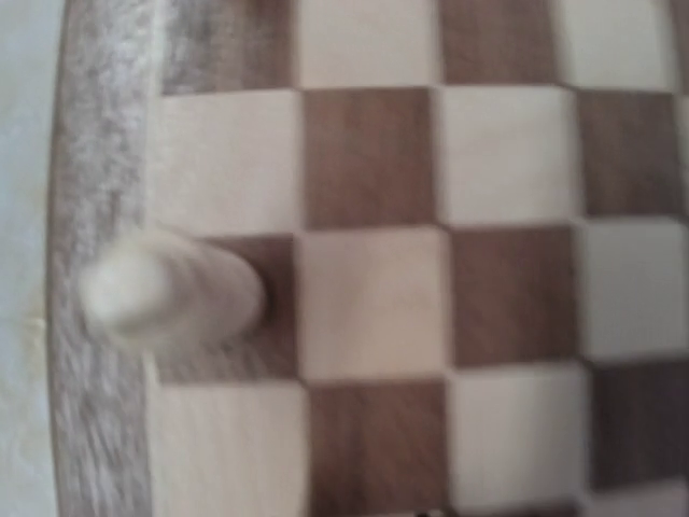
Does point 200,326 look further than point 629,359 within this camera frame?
No

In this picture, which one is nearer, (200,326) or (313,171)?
(200,326)

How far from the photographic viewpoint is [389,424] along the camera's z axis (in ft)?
0.357

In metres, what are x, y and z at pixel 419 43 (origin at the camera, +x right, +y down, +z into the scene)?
(0.017, -0.046, 0.114)

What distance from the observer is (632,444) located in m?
0.109

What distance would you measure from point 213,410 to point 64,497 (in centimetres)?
4.0

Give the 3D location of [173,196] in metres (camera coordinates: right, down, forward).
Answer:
(-0.034, -0.013, 0.111)

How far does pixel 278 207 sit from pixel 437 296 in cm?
3.7

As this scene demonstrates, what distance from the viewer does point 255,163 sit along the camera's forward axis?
111mm

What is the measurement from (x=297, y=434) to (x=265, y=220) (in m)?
0.044

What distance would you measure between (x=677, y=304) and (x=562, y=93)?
54 mm

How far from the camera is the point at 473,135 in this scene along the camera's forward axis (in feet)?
0.369

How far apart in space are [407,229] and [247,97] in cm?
4.4

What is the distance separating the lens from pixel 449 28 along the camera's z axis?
114mm

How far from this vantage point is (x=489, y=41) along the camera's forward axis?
114mm

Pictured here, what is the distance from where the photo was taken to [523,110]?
0.113 metres

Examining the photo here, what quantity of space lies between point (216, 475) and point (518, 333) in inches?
2.71

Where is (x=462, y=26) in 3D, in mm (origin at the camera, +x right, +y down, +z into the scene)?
(27, -51, 114)

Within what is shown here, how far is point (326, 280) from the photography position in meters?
0.110

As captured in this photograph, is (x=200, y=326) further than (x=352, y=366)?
No

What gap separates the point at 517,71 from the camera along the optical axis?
0.114m
